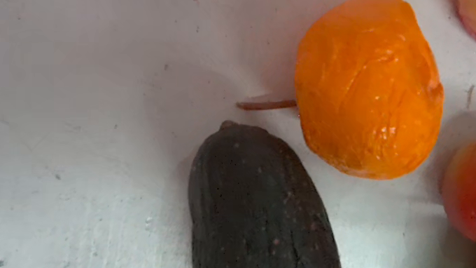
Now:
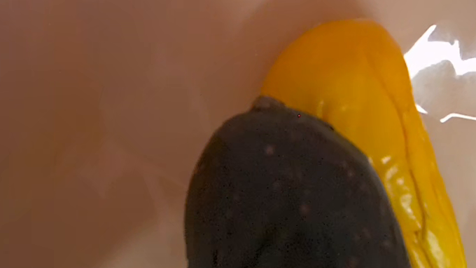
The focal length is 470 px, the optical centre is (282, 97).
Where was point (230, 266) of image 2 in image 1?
moved
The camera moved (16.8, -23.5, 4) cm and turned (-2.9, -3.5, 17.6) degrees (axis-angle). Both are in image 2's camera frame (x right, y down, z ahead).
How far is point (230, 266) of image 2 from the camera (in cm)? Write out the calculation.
Same point in image 1: it moved, so can't triangulate
Estimated depth ≈ 7.7 cm
